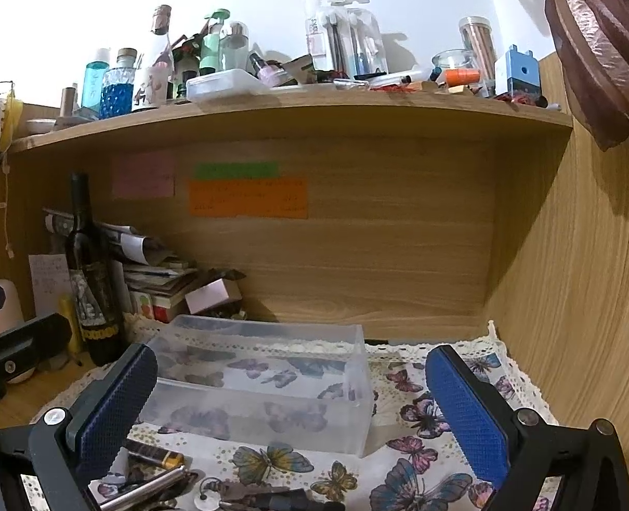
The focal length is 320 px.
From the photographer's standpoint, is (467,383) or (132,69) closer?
(467,383)

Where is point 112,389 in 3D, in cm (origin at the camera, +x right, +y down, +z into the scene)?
(-5.7, 3.9, 7.2)

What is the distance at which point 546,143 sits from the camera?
301 mm

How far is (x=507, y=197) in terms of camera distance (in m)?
0.424

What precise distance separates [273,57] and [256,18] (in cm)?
9.5

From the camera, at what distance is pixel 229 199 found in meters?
0.516

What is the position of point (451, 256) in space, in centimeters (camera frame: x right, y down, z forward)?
(22.9, 0.0, 50.2)

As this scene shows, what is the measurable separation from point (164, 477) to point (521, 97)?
502 mm

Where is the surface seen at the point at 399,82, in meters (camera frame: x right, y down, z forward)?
(0.085, -0.167, 0.273)

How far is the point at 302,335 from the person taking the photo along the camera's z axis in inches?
16.90

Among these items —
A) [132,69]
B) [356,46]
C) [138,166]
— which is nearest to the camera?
[132,69]

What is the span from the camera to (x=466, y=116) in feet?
0.931

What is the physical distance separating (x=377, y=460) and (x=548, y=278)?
282 mm

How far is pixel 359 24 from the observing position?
0.397 meters

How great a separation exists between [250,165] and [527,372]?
513 mm

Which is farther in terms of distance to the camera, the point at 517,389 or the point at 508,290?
the point at 508,290

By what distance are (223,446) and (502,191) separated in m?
0.519

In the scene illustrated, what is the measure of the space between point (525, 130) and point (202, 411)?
1.547 feet

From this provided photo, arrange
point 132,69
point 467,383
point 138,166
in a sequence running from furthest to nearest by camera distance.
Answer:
1. point 138,166
2. point 132,69
3. point 467,383

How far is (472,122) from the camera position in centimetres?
30.4

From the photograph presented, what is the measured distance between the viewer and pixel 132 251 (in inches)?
16.78

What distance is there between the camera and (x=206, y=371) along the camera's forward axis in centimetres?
41.1

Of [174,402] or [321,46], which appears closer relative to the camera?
[174,402]
